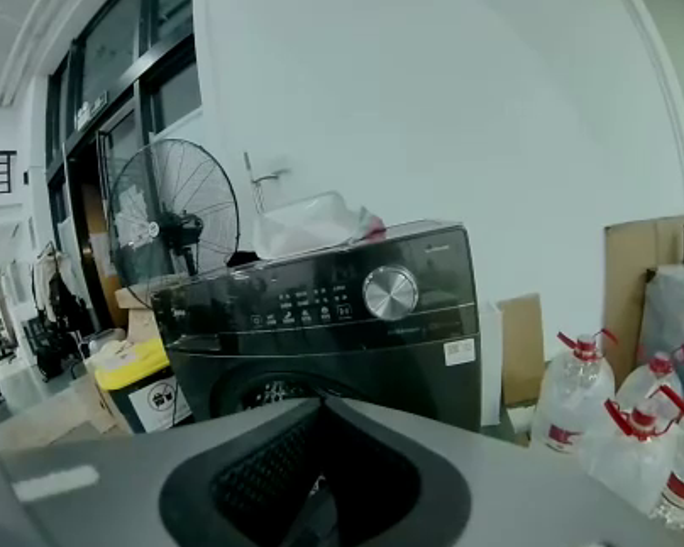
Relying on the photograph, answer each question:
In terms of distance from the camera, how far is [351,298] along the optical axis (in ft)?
1.05

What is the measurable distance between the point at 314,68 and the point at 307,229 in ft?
3.29

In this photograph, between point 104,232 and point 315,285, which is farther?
point 104,232

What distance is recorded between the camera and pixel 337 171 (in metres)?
1.03

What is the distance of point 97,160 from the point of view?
74.45 inches

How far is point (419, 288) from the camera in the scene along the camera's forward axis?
0.988 ft

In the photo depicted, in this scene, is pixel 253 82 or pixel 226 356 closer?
pixel 226 356

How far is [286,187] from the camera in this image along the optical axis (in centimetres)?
109.8

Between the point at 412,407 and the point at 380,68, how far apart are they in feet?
3.81

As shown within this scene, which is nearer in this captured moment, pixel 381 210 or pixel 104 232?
pixel 381 210

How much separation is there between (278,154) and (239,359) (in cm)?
97.1

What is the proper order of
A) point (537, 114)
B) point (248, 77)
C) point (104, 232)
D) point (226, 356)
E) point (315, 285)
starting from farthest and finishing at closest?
point (104, 232)
point (248, 77)
point (537, 114)
point (226, 356)
point (315, 285)

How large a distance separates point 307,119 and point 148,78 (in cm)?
179.3

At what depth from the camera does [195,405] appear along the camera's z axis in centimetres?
47.9

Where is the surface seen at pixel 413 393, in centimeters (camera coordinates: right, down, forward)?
(10.0, 16.4, 32.8)

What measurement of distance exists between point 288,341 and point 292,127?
3.328ft

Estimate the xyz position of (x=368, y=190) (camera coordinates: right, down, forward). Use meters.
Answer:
(0.108, -0.337, 1.013)

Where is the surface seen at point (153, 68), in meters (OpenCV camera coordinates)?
(-1.473, -1.649, 1.403)

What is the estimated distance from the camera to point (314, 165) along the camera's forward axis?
1.05 m

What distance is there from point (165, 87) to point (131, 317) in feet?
6.16

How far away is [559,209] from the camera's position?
82.9 cm

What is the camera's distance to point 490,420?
2.793 feet

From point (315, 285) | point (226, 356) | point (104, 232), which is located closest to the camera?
point (315, 285)
